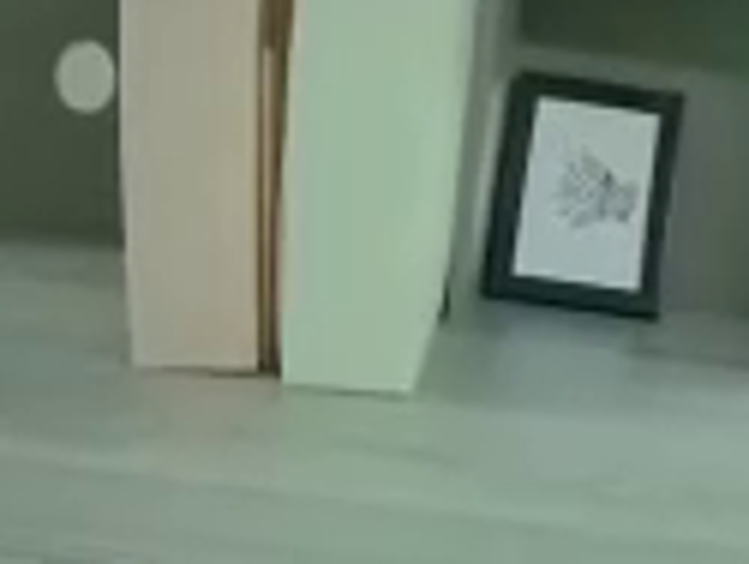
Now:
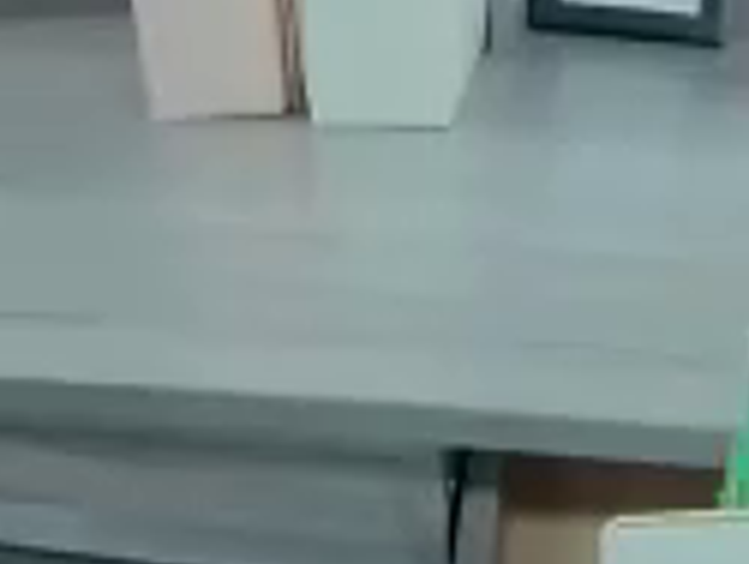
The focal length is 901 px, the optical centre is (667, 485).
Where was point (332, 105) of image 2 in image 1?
[301, 367]
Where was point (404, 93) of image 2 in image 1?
[368, 361]
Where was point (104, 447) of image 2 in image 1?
out of view
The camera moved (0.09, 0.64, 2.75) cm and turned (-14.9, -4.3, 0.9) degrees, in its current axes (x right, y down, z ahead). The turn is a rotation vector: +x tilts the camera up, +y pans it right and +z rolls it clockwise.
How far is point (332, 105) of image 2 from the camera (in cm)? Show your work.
In image 1: (301, 367)
Lens distortion: too large to triangulate
Depth ≈ 34.0 cm
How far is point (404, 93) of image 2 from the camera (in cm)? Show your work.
In image 1: (368, 361)
Lens distortion: too large to triangulate
Depth ≈ 34.2 cm
